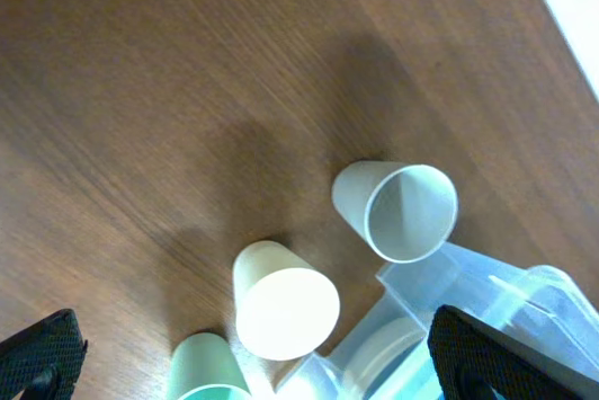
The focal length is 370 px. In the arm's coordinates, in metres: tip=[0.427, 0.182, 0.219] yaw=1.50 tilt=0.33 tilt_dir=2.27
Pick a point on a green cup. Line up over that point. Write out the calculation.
Green cup: pixel (205, 375)
Going straight down, the gripper lands at: (195, 176)
Offset right in the picture ≈ -0.002 m
Offset up in the picture ≈ -0.143 m
Picture right, in the arm's axes = (cos(yaw), sin(yaw)) = (cos(1.50), sin(1.50)) = (0.071, 0.997)
Picture up, in the arm's axes = (-sin(yaw), cos(yaw)) = (-0.997, 0.071)
Move = offset right × picture right + offset up × picture up = -0.002 × (0.071, 0.997) + (-0.143) × (-0.997, 0.071) = (0.142, -0.012) m
Goal = tip + move = (0.427, 0.182) + (0.142, -0.012) = (0.569, 0.170) m
Distance to move = √(0.142² + (-0.012)²) = 0.143 m
Already lined up (within 0.02 m)? 0.143 ≥ 0.02, so no
